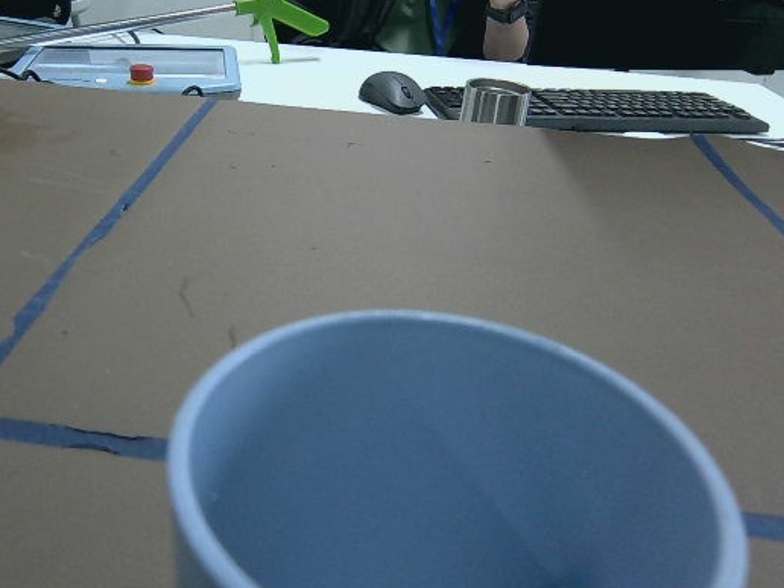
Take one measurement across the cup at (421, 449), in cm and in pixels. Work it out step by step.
True size ≈ 7.9 cm
Edges: (169, 449), (704, 449)
Size in the image = 704 − 169 = 535 px
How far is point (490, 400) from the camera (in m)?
0.129
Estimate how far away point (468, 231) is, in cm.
40.7
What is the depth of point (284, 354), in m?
0.126
